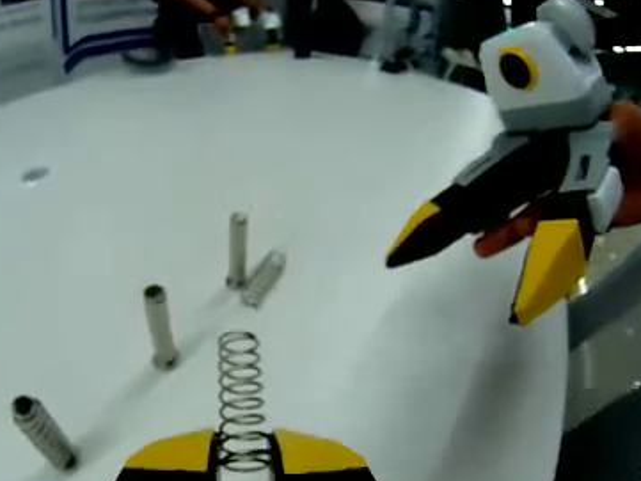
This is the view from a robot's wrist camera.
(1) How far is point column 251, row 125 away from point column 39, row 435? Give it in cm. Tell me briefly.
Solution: 55 centimetres or so.
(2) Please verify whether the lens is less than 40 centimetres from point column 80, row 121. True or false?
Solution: false
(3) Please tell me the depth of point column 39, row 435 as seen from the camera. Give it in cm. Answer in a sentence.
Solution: It's about 11 centimetres away.
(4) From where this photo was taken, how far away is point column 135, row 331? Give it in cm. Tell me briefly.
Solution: 22 centimetres from the camera.
